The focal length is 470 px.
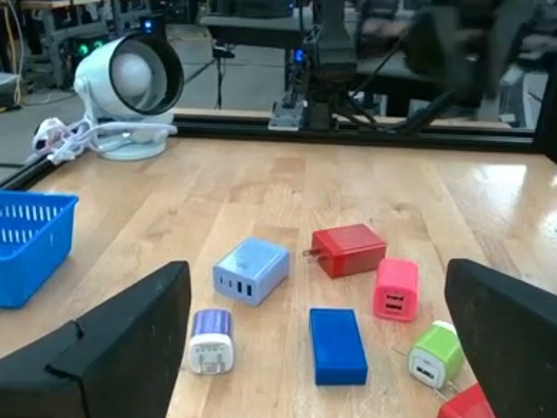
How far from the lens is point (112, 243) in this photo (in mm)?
475

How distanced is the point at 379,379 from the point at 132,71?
496 millimetres

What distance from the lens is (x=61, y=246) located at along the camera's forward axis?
0.427 m

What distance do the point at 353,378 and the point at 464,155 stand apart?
51.0 centimetres

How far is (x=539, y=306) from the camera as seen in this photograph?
79 millimetres

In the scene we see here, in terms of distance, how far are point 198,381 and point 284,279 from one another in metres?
0.134

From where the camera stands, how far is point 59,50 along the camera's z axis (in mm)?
3989

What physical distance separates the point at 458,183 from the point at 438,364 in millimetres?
372

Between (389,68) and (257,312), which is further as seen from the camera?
(389,68)

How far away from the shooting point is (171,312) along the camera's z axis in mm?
91

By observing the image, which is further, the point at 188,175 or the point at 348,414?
the point at 188,175

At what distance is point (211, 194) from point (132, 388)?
0.510 metres

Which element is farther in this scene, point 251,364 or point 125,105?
point 125,105

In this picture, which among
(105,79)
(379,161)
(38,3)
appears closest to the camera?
(105,79)

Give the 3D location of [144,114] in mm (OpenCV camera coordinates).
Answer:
(-183, -129, 626)

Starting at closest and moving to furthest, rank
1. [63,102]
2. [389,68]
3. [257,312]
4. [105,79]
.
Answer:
[257,312], [105,79], [389,68], [63,102]

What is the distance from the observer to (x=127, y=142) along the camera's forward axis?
0.687m

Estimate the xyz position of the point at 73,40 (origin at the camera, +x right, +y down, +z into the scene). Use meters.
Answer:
(-1.873, -1.537, 4.166)

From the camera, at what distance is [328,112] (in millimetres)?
757

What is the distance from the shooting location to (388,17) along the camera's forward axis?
399 millimetres

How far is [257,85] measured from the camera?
3179 millimetres

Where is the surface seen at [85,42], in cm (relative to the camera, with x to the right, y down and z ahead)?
(-178.8, -154.1, 421.6)

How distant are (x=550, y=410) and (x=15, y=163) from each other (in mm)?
3112
